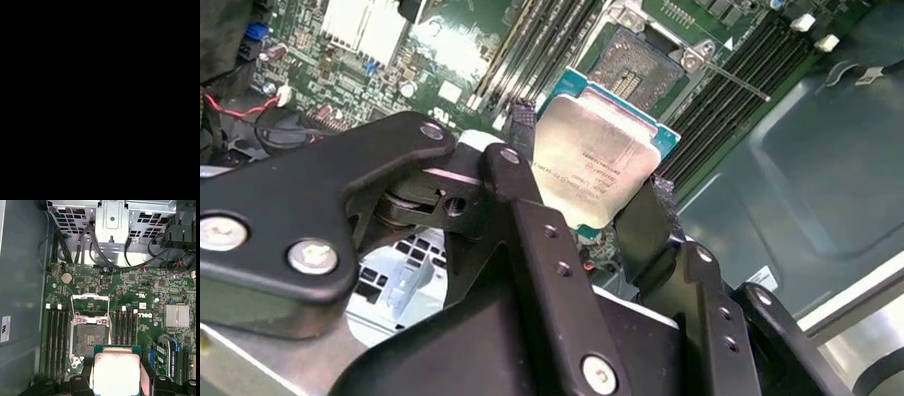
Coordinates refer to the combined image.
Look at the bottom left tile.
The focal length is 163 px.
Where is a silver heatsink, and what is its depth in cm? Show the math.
Location: (176, 315)
Endpoints: (164, 316), (189, 316)
Span in the image = 189 - 164 = 25 px
Real span ≈ 4.5 cm
Distance = focal length · real span / span in the image = 163 · 4.5 / 25 = 29.3 cm
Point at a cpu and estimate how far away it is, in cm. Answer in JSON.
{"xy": [116, 371], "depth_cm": 14.8}
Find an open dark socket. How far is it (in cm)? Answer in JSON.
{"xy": [88, 339], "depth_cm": 29.7}
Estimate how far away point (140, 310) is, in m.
0.306
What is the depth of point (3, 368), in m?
0.188
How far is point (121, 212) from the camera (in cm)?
23.4
